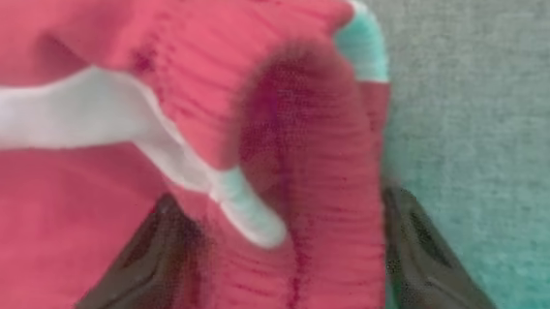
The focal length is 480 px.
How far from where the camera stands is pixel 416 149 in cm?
9.6

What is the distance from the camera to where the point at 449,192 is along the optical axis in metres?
0.09

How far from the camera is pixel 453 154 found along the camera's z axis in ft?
0.31

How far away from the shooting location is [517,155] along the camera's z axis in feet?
0.29

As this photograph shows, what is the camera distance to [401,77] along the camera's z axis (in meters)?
0.10

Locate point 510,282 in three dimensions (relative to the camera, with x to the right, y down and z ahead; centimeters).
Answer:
(4.3, 2.3, 8.5)

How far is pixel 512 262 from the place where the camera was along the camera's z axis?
8.6 cm

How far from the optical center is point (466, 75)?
97 millimetres

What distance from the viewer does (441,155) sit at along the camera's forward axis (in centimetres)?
9.5

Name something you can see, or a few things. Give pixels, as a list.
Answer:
- elastic waistband [315,98]
